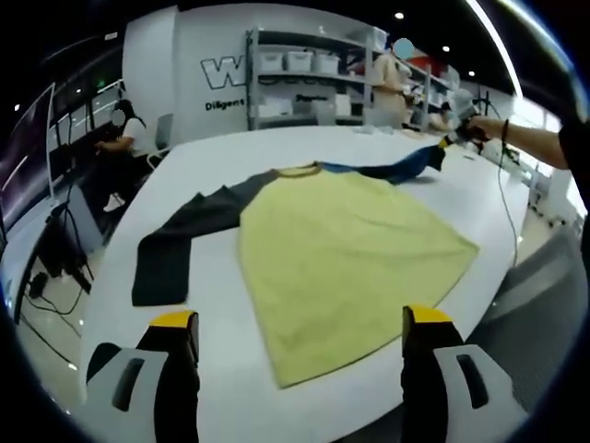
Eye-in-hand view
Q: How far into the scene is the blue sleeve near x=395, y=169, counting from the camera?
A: Roughly 46.4 cm
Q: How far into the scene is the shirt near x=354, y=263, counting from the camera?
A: Roughly 24.1 cm
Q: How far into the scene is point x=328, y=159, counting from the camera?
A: Roughly 57.8 cm
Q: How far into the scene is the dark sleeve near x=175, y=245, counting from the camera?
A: Roughly 25.8 cm
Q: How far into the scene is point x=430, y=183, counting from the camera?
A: Roughly 47.5 cm
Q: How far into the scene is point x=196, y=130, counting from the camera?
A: Roughly 214.9 cm
